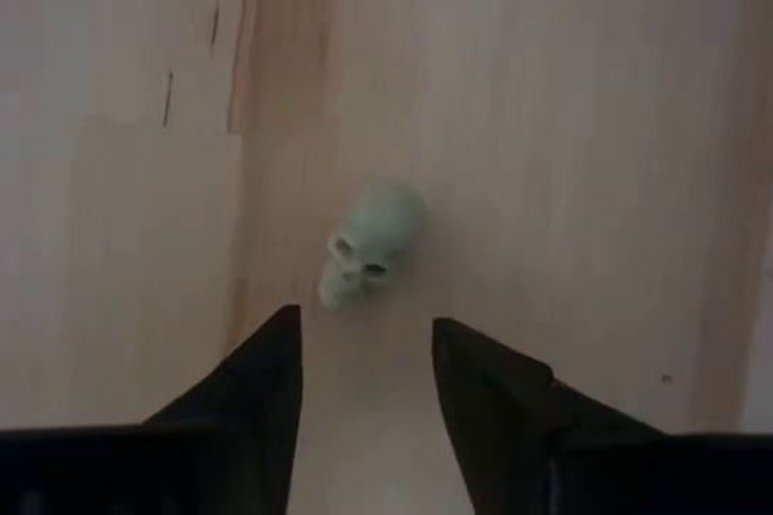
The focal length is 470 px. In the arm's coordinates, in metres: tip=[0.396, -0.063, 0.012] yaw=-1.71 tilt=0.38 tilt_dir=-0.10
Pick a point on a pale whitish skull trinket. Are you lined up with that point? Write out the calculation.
Pale whitish skull trinket: at (370, 261)
Spot straight below the gripper: (383, 335)
Gap right in the picture ≈ -0.004 m
Gap up in the picture ≈ 0.019 m
Picture right, in the arm's axes = (cos(yaw), sin(yaw)) = (cos(-1.71), sin(-1.71)) = (-0.139, -0.990)
Picture up, in the arm's axes = (-sin(yaw), cos(yaw)) = (0.990, -0.139)
Move = gap right · picture right + gap up · picture up = -0.004 · (-0.139, -0.990) + 0.019 · (0.990, -0.139) = (0.019, 0.001) m
Target = tip + move = (0.396, -0.063) + (0.019, 0.001) = (0.415, -0.062) m
Length of the move = √(0.019² + 0.001²) = 0.019 m
Lined up (within 0.02 m)? 0.019 < 0.02, so yes
